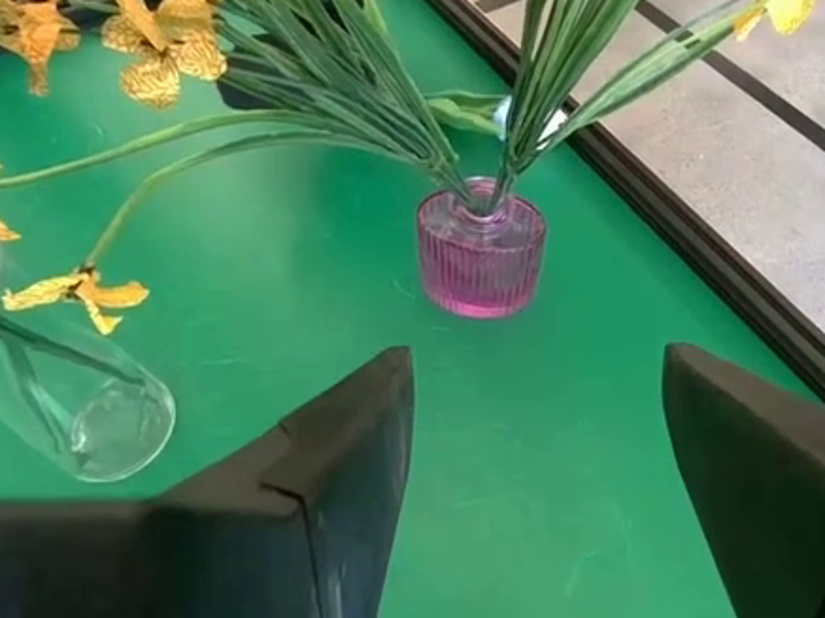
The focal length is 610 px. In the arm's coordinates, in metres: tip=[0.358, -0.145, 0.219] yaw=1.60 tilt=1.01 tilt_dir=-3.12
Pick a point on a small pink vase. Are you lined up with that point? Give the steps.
Small pink vase: pixel (482, 248)
Spot straight below the gripper: (491, 597)
Error right in the image ≈ -0.005 m
Error up in the image ≈ 0.153 m
Image right, in the arm's axes = (cos(yaw), sin(yaw)) = (cos(1.60), sin(1.60)) = (-0.029, 1.000)
Image up, in the arm's axes = (-sin(yaw), cos(yaw)) = (-1.000, -0.029)
Move = error right × image right + error up × image up = -0.005 × (-0.029, 1.000) + 0.153 × (-1.000, -0.029) = (-0.153, -0.009) m
Target = tip + move = (0.358, -0.145) + (-0.153, -0.009) = (0.205, -0.154) m
Length of the move = √((-0.153)² + (-0.009)²) = 0.153 m
Lined up (within 0.02 m)? 0.153 ≥ 0.02, so no
